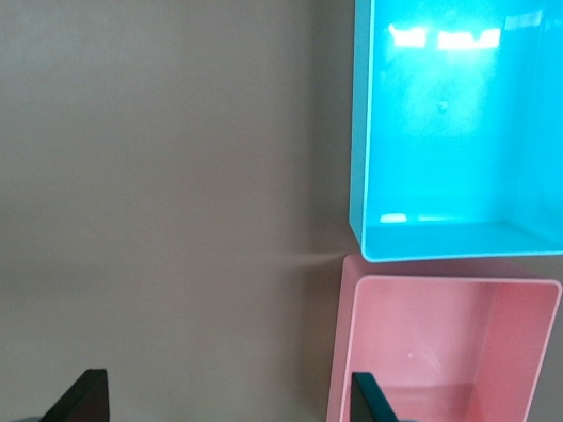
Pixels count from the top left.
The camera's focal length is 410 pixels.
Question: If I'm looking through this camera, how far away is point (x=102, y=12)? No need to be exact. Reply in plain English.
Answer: Measured from the camera, point (x=102, y=12) is 40 centimeters away.

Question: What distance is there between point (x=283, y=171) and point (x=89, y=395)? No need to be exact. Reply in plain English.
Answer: The real-world distance between point (x=283, y=171) and point (x=89, y=395) is approximately 37 centimeters.

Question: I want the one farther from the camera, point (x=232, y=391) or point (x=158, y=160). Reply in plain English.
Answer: For point (x=232, y=391) versus point (x=158, y=160), the deeper object is point (x=232, y=391).

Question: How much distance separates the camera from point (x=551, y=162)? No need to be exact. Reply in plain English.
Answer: The z-distance from the camera to point (x=551, y=162) is 47 centimeters.

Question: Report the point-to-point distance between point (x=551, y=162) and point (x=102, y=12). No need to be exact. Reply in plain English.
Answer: Point (x=551, y=162) and point (x=102, y=12) are 50 centimeters apart.

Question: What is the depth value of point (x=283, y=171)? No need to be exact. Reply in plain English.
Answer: Seen from the camera, point (x=283, y=171) lies at a depth of 47 centimeters.

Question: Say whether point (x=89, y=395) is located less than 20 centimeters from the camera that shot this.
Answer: yes

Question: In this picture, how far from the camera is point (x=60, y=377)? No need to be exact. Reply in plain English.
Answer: Point (x=60, y=377) appears at a camera distance of 55 centimeters.

